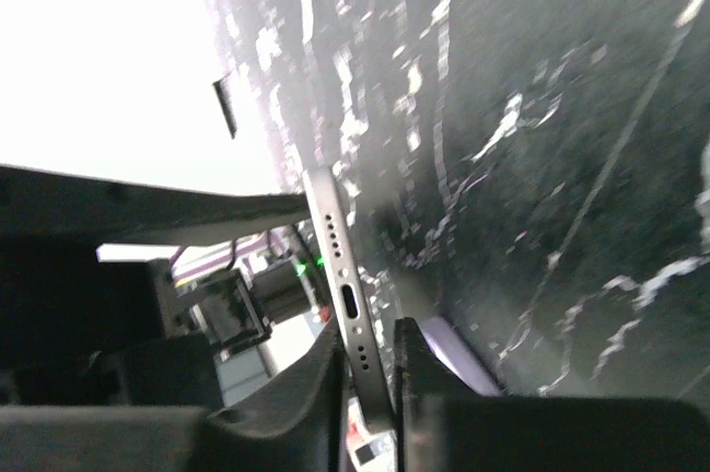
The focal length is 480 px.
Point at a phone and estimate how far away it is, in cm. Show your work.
Location: (332, 232)
Opposite edges: (317, 168), (380, 431)
Span in pixels = sqrt((380 - 317)^2 + (431 - 168)^2) = 270 px
Real span ≈ 6.5 cm
Distance = focal length * real span / span in pixels = 480 * 6.5 / 270 = 11.6 cm
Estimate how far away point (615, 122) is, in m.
0.08
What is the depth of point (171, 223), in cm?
16.6
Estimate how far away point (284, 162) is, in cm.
41.5
